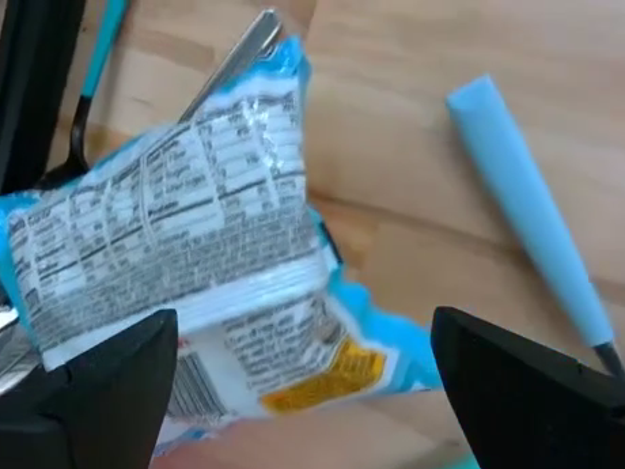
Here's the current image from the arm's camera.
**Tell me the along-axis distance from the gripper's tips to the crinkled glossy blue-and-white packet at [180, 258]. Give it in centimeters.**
1.6 centimeters

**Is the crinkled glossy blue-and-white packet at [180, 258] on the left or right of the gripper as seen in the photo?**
left

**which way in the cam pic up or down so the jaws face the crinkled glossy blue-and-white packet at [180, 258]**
up

